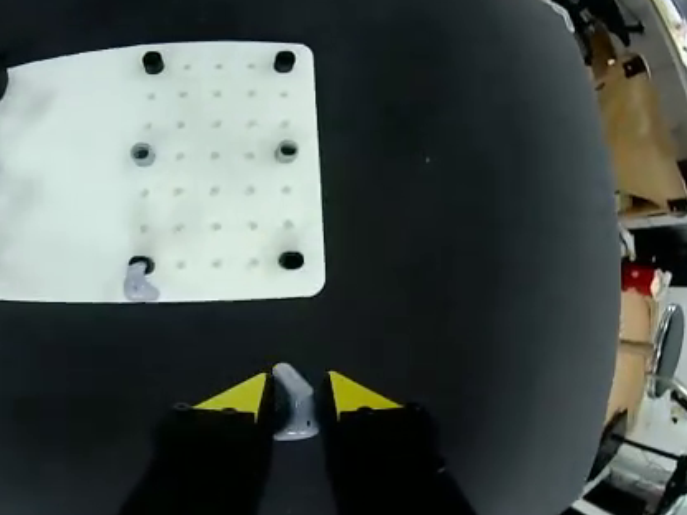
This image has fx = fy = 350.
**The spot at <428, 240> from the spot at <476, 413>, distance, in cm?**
14.2 cm

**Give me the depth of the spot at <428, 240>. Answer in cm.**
22.5 cm

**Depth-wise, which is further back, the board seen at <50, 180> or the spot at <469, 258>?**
The spot at <469, 258>

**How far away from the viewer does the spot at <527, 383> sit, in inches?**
10.2 in

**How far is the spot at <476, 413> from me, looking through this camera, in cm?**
23.9 cm

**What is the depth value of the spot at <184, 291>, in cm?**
17.0 cm

